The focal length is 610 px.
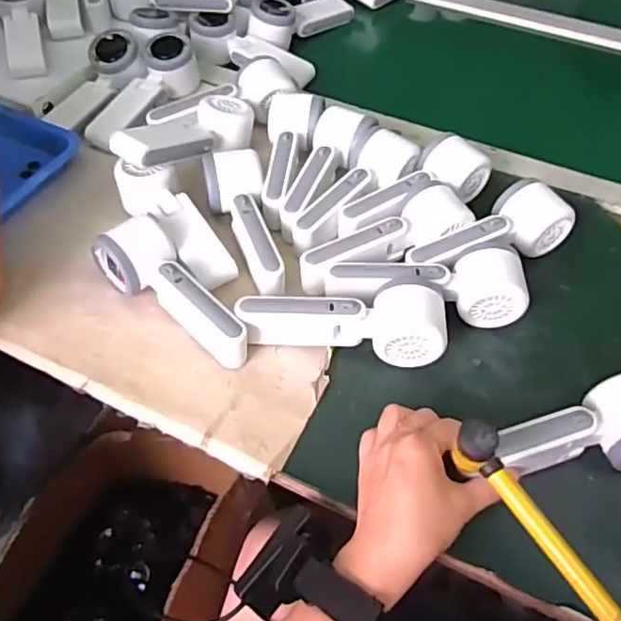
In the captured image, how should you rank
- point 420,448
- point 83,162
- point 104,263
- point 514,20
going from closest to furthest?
point 420,448
point 104,263
point 83,162
point 514,20

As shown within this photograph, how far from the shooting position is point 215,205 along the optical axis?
1.895 feet

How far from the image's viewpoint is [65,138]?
0.64 metres

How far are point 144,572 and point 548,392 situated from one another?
703 millimetres

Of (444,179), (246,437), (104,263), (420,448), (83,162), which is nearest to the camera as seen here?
(420,448)

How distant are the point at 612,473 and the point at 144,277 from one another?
400 millimetres

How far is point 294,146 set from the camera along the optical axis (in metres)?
0.62

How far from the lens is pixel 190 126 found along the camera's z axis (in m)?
0.60

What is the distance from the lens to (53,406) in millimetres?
719

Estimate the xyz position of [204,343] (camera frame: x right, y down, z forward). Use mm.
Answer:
(-89, 28, 506)

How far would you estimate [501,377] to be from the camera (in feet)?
1.65

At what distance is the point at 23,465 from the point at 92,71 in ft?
1.51

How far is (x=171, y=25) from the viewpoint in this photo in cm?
74.8

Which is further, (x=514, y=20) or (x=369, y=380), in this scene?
(x=514, y=20)

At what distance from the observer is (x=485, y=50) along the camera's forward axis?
1298mm

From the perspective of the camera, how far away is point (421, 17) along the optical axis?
3.136ft

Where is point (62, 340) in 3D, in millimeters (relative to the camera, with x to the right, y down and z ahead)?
(-211, 25, 512)

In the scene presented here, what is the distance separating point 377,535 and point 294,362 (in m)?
0.16

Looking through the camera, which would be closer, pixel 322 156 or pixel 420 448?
pixel 420 448

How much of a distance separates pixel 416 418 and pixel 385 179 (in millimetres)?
264

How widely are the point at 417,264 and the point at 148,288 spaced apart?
9.25 inches

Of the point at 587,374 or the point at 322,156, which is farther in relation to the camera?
the point at 322,156

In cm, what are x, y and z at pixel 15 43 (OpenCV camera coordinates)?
(-34.1, -30.8, 69.6)
